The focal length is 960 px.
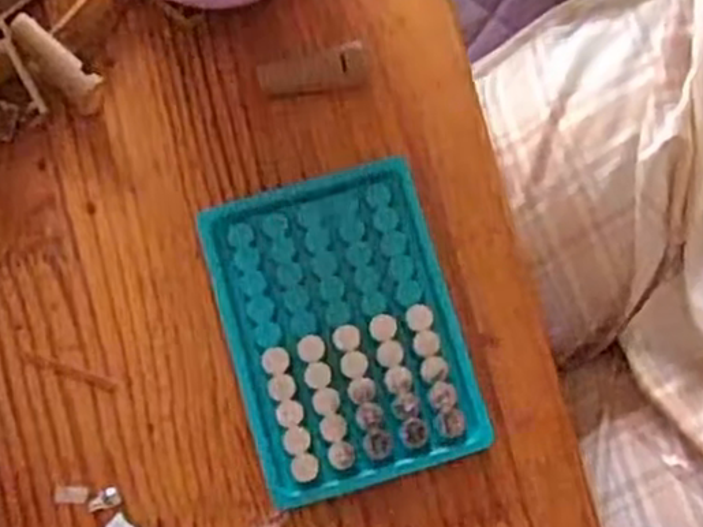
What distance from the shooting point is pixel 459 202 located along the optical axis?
426 mm

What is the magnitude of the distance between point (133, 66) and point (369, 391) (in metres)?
0.18

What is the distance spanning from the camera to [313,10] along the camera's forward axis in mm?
448

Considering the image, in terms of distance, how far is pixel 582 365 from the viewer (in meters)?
0.49

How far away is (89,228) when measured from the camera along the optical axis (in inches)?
17.04

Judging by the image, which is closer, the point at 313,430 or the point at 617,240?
the point at 313,430

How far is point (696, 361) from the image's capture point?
1.499 ft

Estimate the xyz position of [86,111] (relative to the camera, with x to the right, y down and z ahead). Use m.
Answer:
(-0.119, -0.069, 0.439)

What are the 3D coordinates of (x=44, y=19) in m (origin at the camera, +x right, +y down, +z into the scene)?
(-0.141, -0.112, 0.451)

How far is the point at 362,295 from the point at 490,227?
66 mm

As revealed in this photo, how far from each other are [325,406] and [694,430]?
0.17 m

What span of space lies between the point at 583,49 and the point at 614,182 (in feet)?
0.22

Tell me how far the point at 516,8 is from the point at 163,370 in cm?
30.8

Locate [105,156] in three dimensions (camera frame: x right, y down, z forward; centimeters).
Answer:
(-11.1, -4.8, 43.9)

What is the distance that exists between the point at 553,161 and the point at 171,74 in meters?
0.18

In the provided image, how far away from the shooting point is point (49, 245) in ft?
1.41

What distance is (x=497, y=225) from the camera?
425mm

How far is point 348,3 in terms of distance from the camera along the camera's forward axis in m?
0.45

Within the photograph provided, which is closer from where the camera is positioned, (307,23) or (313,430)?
(313,430)

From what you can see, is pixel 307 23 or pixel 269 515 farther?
pixel 307 23

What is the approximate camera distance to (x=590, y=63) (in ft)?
1.47
